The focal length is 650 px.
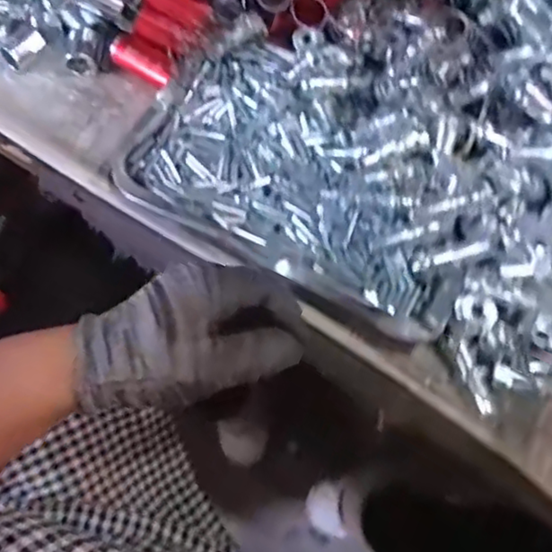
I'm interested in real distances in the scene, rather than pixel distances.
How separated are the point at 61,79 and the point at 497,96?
347 mm

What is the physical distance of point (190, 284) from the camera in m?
0.36

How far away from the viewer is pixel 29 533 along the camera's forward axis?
1.014ft

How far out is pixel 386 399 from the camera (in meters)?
0.46

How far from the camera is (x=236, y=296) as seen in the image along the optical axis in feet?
1.22

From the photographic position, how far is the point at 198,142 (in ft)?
1.62

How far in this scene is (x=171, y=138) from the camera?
49.4 cm

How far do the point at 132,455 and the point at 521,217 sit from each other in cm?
37.8

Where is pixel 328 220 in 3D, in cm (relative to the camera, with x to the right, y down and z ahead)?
(3.7, -4.4, 48.2)

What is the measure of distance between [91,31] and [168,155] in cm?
14.5

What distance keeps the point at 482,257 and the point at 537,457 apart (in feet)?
0.40

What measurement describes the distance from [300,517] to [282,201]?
0.64 metres

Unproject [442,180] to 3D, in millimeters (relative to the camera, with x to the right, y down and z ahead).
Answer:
(113, -70, 465)

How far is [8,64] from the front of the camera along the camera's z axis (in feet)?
1.71

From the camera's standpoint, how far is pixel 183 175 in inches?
19.14

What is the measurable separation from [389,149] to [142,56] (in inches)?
8.47

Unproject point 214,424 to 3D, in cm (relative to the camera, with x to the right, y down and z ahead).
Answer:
(-9.6, 20.4, 99.7)

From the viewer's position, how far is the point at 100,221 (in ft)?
1.70
